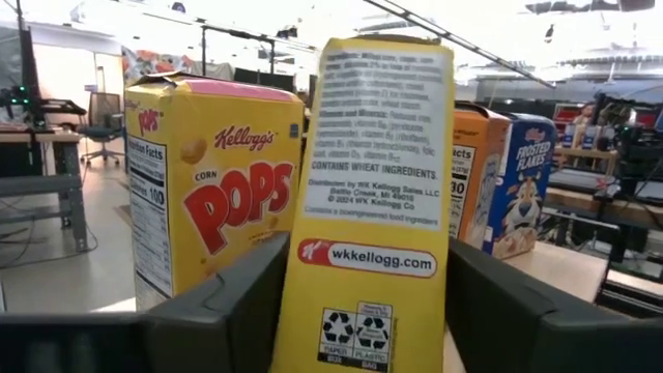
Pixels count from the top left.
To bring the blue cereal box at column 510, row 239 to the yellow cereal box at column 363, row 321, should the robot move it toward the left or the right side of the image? left
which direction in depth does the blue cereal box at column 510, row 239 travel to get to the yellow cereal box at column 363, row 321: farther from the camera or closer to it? closer
